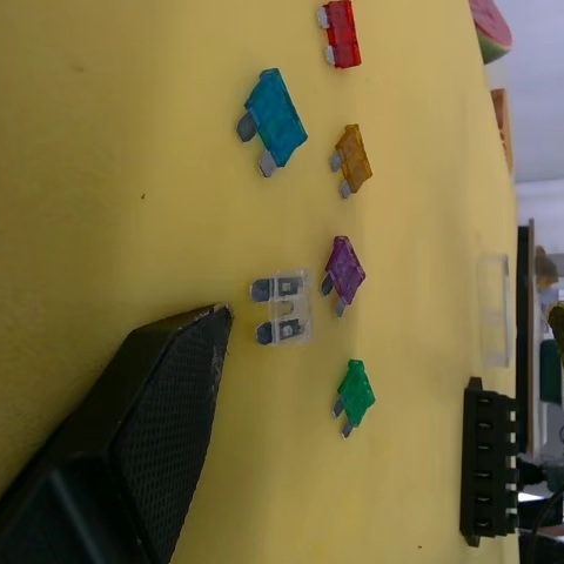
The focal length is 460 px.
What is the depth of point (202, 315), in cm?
8.2
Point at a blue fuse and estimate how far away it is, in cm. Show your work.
Pixel: (272, 118)
Edges: (253, 89), (285, 164)
Span in the image = sqrt((285 - 253)**2 + (164 - 89)**2) = 82 px
Real span ~ 1.9 cm
Depth = focal length * real span / span in the image = 460 * 1.9 / 82 = 10.7 cm
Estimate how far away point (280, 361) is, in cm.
11.5
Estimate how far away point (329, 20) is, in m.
0.14
